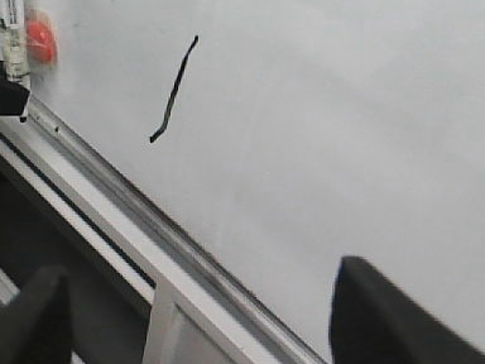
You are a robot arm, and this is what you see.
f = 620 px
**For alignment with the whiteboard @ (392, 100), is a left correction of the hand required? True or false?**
false

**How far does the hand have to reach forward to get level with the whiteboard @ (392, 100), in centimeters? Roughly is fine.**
approx. 12 centimeters

